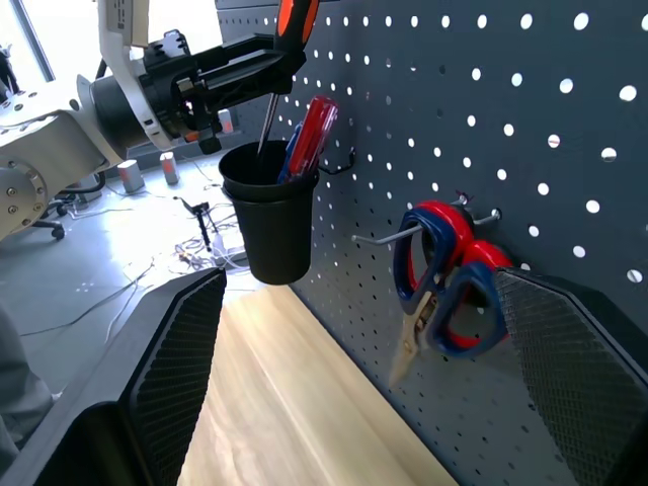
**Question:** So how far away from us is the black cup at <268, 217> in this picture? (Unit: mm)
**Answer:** 314

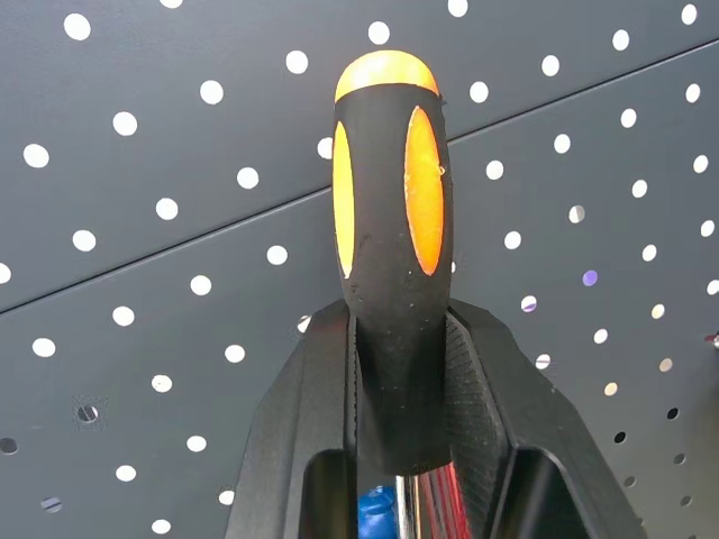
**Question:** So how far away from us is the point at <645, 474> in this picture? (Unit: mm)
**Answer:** 179

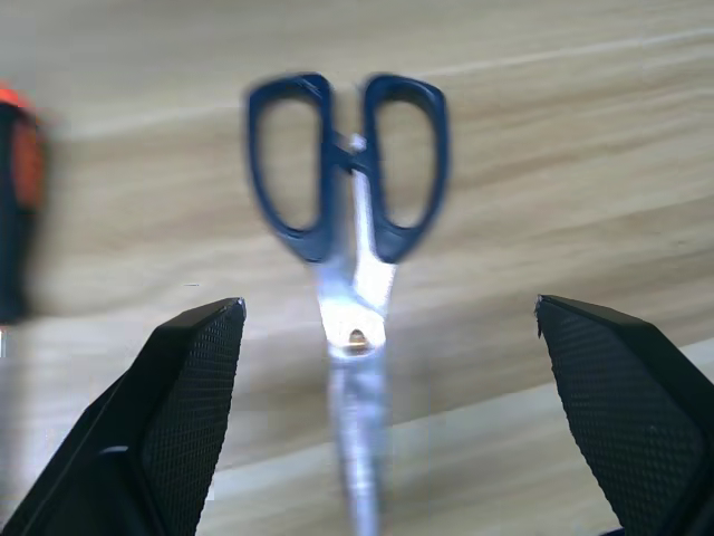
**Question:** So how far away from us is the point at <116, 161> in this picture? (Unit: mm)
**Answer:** 179

